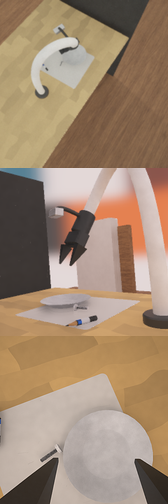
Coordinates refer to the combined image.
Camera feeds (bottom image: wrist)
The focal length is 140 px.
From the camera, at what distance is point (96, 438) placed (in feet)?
0.934

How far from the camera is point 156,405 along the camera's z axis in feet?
0.993

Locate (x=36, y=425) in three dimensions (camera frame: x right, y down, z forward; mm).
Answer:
(-96, 11, 287)

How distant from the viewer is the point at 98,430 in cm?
28.6

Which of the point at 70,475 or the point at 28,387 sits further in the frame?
the point at 28,387

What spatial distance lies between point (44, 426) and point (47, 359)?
14.6 centimetres

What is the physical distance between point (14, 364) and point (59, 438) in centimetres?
18.4

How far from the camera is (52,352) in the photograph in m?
0.305

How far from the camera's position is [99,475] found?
277 millimetres

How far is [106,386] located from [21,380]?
182 millimetres

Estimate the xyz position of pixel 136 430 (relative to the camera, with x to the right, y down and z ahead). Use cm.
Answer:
(10.6, 2.2, 27.8)

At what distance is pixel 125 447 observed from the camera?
286mm

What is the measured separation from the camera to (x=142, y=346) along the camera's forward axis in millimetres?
316

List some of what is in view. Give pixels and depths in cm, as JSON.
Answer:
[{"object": "bolt", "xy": [52, 453], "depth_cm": 27.0}, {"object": "plate", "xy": [106, 455], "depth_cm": 28.2}]

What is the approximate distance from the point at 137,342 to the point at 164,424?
19.6 cm

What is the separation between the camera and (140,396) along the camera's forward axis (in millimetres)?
303
